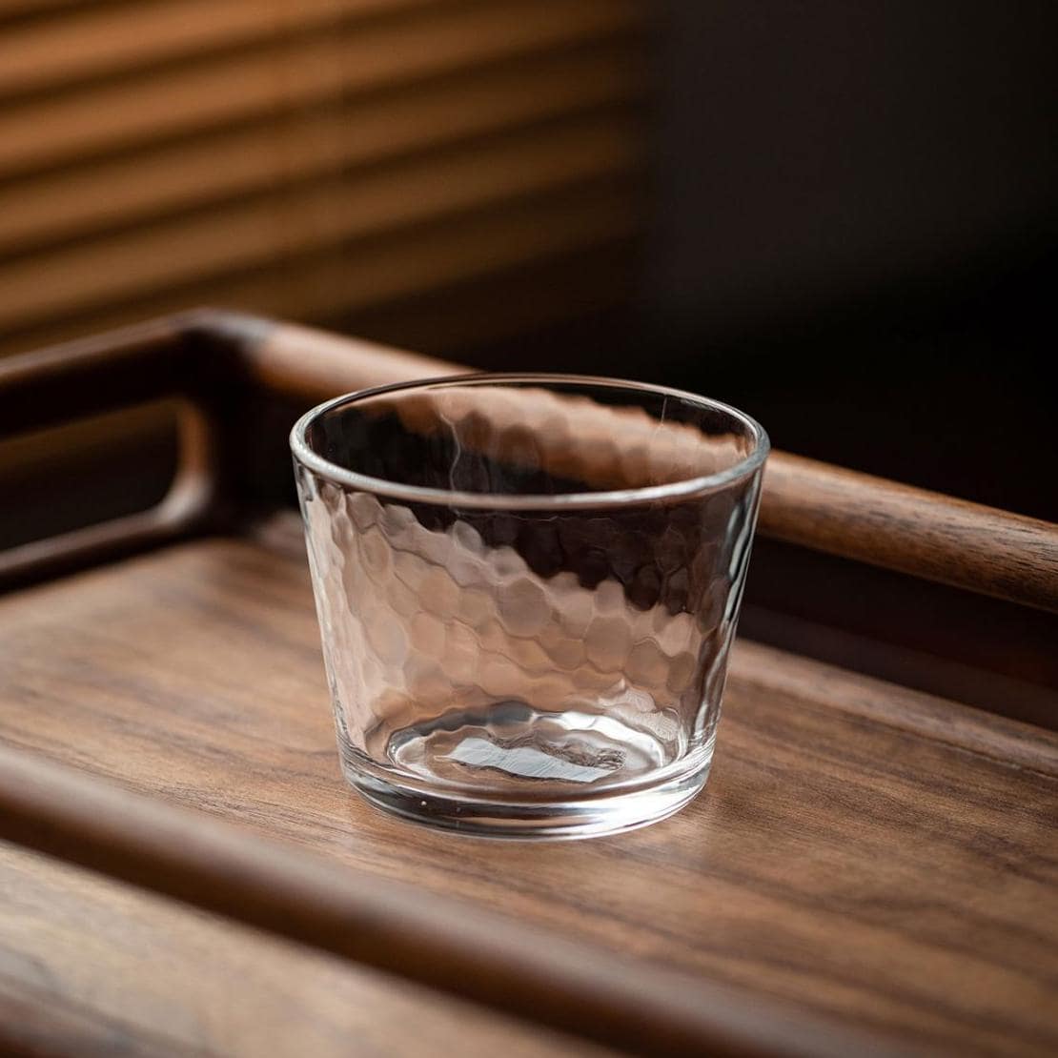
(1) how wide the clear drinking glass is?
(A) 0.02 m
(B) 0.08 m
(C) 0.04 m
(D) 0.01 m
Solution: B
(2) How long is the thick glass bottom, as best you can tell?
(A) 0.07 m
(B) 0.02 m
(C) 0.01 m
(D) 0.04 m
Solution: A
(3) Could you tell me how long the glass rim is in the real world?
(A) 0.15 m
(B) 0.08 m
Solution: B
